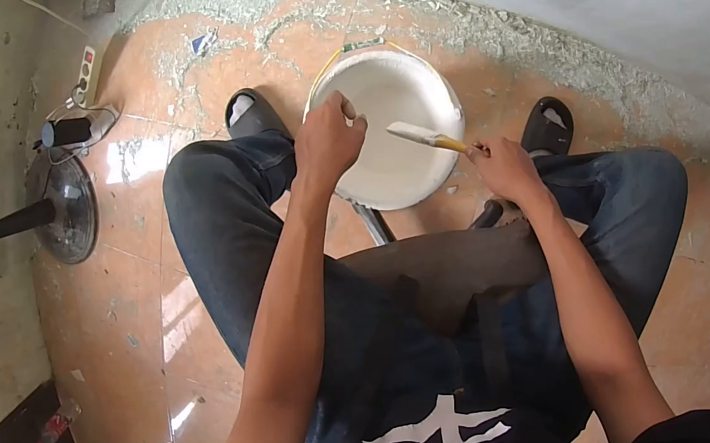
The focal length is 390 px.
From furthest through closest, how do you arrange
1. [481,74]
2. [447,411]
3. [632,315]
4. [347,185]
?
[481,74] → [347,185] → [632,315] → [447,411]

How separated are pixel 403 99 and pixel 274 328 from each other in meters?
0.583

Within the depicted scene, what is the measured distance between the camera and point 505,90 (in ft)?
2.713

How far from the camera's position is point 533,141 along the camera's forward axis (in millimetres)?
788

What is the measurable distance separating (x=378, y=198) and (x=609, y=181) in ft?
1.347

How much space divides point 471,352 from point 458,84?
0.642 m

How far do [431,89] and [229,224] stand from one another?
1.558 feet

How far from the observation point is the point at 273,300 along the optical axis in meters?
0.364

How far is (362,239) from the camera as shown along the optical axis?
95.5cm

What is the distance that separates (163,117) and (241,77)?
0.831 ft

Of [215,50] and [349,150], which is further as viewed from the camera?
[215,50]

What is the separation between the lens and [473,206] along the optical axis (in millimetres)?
912

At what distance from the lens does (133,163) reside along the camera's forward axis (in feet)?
3.162

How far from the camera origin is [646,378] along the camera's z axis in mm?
264

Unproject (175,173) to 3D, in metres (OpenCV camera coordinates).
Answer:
(-0.201, -0.052, 0.399)

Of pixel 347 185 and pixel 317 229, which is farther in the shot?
pixel 347 185

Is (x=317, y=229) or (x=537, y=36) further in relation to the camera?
(x=537, y=36)

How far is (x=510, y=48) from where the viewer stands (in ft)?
2.623

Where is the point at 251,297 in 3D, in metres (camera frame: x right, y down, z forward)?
(-0.108, 0.079, 0.389)

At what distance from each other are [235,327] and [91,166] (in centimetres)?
93.9

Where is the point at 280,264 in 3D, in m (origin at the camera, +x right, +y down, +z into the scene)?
(-0.074, 0.042, 0.379)

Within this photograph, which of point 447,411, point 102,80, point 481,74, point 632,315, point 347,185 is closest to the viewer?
point 447,411

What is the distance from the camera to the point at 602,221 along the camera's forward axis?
15.92 inches
